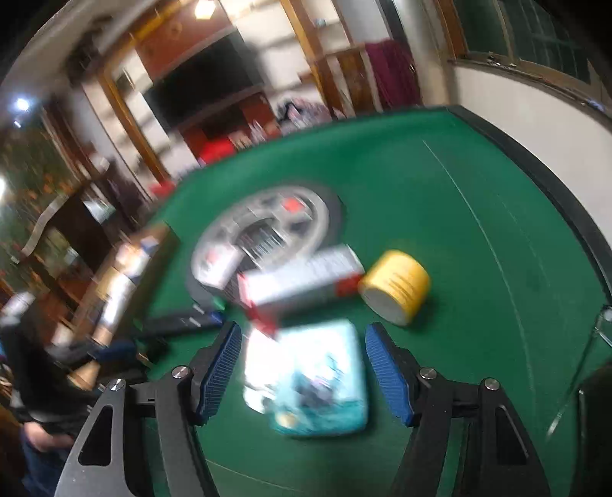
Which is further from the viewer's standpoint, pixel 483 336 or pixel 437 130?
pixel 437 130

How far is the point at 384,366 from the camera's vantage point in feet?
0.286

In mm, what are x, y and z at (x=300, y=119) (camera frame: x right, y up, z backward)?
(-18, 1113, -1575)

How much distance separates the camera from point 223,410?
0.160 metres

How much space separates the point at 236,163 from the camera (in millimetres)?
587

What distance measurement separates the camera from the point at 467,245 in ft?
0.602

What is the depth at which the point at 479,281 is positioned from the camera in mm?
157

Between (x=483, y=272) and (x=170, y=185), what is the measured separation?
9.718 feet

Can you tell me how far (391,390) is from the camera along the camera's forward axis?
0.247 feet

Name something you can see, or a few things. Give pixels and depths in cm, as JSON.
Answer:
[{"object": "teal packet", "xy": [321, 378], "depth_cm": 14.1}, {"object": "yellow roll", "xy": [396, 284], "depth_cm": 14.3}]

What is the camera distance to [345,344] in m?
0.151

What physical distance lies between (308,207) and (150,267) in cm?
25.4

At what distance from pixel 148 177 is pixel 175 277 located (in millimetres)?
3055

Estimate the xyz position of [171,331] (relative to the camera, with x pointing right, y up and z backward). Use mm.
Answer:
(-145, -75, -224)

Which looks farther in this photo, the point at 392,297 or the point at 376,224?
the point at 376,224

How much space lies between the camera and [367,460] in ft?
0.348

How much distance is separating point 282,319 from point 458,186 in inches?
10.36

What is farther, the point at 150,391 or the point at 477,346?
the point at 477,346
